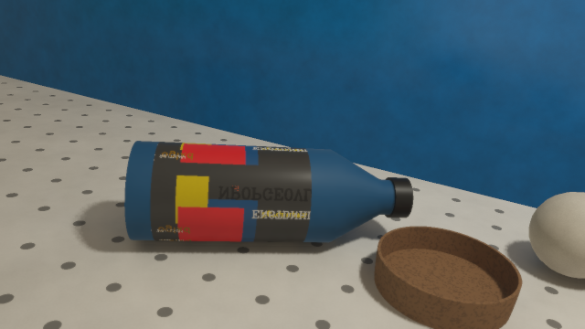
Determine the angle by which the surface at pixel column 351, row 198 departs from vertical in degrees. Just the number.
19
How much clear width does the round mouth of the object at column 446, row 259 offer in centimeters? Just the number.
8.2
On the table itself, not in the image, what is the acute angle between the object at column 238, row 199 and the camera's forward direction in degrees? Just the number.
81
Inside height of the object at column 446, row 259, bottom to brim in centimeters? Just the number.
1.7
